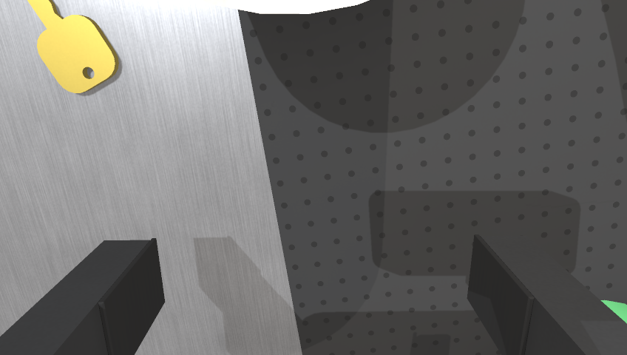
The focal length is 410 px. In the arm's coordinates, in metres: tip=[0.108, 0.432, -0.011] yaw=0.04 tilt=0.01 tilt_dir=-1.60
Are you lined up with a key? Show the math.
Key: pixel (74, 49)
Where the gripper would land: (314, 218)
Gap right in the image: about -0.081 m
Gap up in the image: about 0.063 m
Image right, in the arm's axes = (cos(yaw), sin(yaw)) = (cos(0.04), sin(0.04)) = (0.999, 0.040)
Image up, in the arm's axes = (-sin(yaw), cos(yaw)) = (-0.040, 0.999)
Move = gap right * image right + gap up * image up = -0.081 * (0.999, 0.040) + 0.063 * (-0.040, 0.999) = (-0.083, 0.060) m
New position = tip + move = (0.108, 0.432) + (-0.083, 0.060) = (0.025, 0.492) m
Distance to move = sqrt((-0.083)^2 + 0.060^2) = 0.102 m
Lined up (within 0.02 m)? 0.102 >= 0.02, so no
